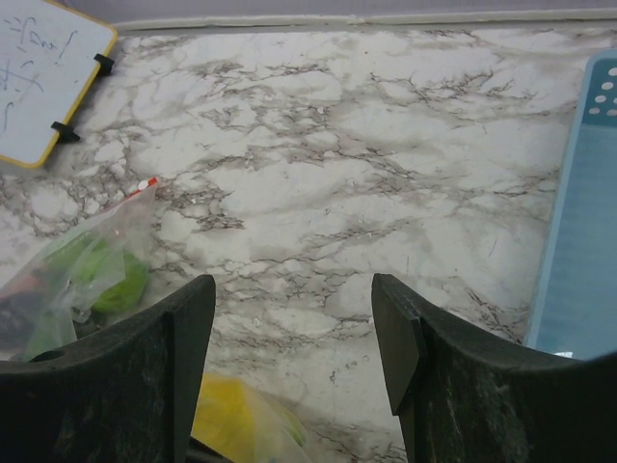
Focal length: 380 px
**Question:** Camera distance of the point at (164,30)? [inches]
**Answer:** 27.0 in.

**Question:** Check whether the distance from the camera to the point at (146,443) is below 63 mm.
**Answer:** No.

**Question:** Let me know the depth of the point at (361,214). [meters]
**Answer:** 0.422 m.

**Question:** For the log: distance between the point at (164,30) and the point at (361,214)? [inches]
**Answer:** 21.5 in.

